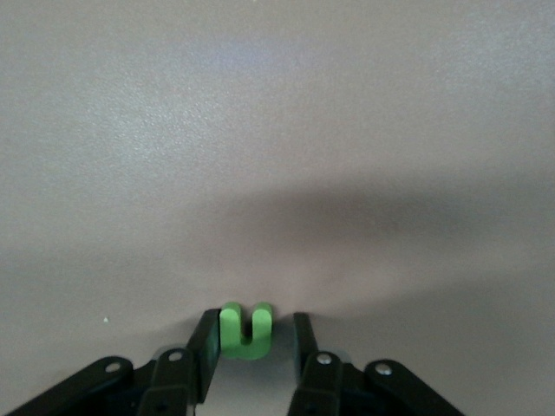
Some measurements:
What's the depth to the surface at (473, 33) in centimeters?
Answer:
13.9 cm.
what is distance of the surface at (121, 256) to the camera
Report lengths in centimeters.
Answer:
15.7 cm.
Quick one: depth of the surface at (156, 172) in centimeters?
Answer:
15.2 cm.
Where along the depth axis is the surface at (31, 254), counting from the camera in centimeters?
Answer:
15.9 cm.
I want to know how far the surface at (487, 347) is from the camera. Report lengths in centimeters.
Answer:
15.5 cm.
What's the depth of the surface at (97, 20) in this frame in centimeters?
Answer:
14.6 cm.
